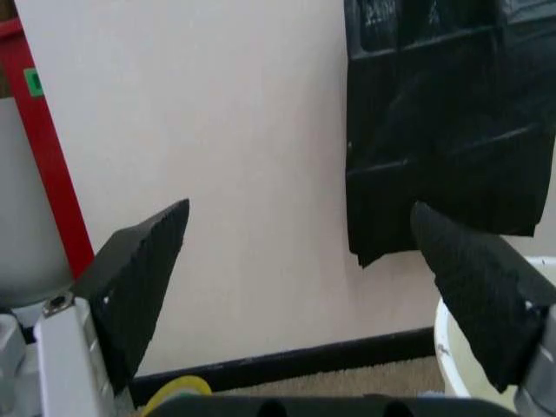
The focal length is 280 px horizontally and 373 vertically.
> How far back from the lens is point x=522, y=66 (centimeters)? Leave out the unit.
37.1
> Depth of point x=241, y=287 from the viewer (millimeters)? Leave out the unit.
536
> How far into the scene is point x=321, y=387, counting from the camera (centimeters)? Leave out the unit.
56.7
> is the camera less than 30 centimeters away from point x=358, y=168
Nope.
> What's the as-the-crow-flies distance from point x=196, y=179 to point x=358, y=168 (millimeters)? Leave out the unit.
265
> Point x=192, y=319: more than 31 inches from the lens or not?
Nope.
